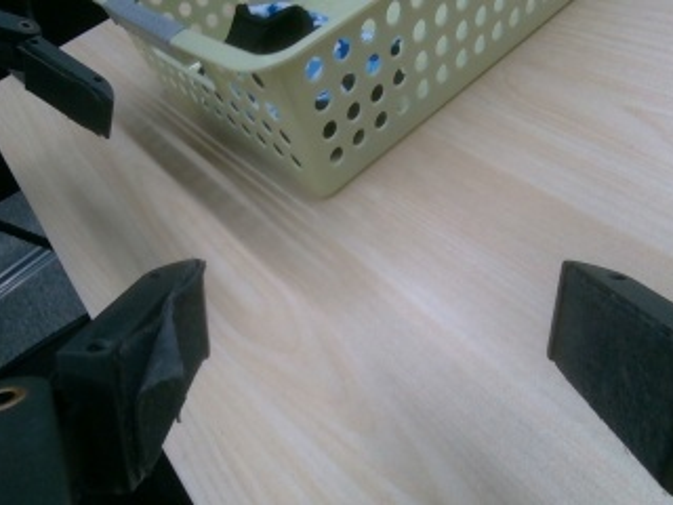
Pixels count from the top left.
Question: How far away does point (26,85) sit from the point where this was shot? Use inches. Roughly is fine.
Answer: 7 in from the camera.

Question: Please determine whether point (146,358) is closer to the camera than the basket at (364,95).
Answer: yes

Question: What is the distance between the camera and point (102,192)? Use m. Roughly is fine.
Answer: Somewhere near 0.28 m.

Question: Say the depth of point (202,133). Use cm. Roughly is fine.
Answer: Somewhere near 29 cm.

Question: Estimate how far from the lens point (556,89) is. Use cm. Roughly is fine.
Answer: Around 24 cm.

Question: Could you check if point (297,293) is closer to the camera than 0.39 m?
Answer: yes

